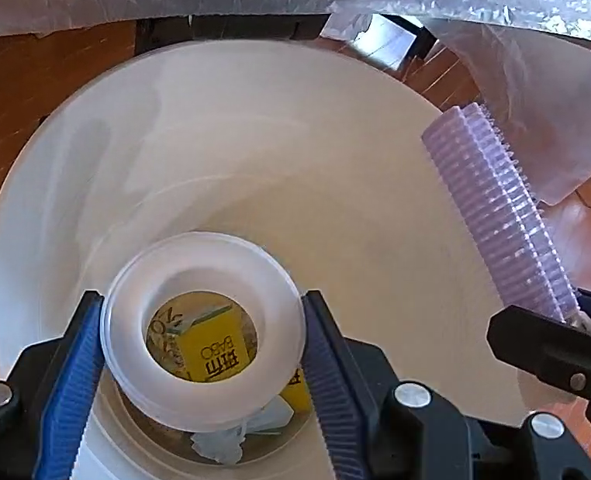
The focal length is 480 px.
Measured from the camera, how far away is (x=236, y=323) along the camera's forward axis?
0.364 meters

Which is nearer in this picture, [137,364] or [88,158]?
[137,364]

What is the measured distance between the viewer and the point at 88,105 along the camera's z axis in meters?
0.220

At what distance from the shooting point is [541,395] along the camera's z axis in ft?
0.433

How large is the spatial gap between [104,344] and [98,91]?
0.165 meters

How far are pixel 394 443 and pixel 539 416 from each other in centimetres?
2.8

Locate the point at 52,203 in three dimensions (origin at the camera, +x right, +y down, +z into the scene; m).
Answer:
(-0.113, -0.016, 0.201)

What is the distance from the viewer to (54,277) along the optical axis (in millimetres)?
199

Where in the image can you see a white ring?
[202, 336]

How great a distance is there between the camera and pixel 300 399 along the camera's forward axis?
38.3cm

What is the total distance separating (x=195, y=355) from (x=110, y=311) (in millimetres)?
251

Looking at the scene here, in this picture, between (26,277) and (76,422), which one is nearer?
(76,422)

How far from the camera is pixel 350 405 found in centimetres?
8.2

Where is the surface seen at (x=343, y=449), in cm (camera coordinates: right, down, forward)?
(1.0, 3.8, 8.1)

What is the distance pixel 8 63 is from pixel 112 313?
1.276 meters

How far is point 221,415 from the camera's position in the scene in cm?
11.0

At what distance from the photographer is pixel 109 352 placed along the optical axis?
4.25 inches
